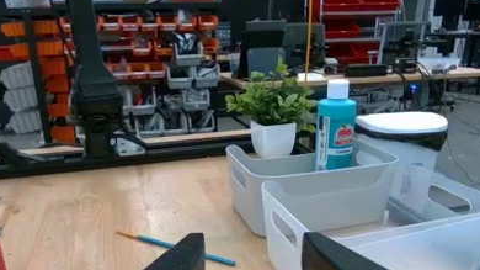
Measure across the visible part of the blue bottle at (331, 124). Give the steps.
Physical size ≈ 4.8 cm
Edges: (316, 124), (353, 125)
Apparent size = √((353 - 316)² + (125 - 124)²) = 37 px
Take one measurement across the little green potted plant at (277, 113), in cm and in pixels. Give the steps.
Physical size ≈ 12.4 cm
Edges: (250, 82), (295, 134)
Apparent size = √((295 - 250)² + (134 - 82)²) = 69 px
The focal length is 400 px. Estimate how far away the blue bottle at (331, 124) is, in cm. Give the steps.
Distance = focal length · physical size / apparent size = 400 · 4.8 / 37 = 51.9 cm
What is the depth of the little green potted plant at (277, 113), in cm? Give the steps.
Distance = focal length · physical size / apparent size = 400 · 12.4 / 69 = 71.9 cm
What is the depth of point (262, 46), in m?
2.46
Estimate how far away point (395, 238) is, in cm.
31.0
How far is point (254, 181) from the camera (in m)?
0.45
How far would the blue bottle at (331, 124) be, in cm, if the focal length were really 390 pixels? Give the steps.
Distance = focal length · physical size / apparent size = 390 · 4.8 / 37 = 50.6 cm
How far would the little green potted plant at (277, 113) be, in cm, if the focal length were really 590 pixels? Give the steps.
Distance = focal length · physical size / apparent size = 590 · 12.4 / 69 = 106.0 cm
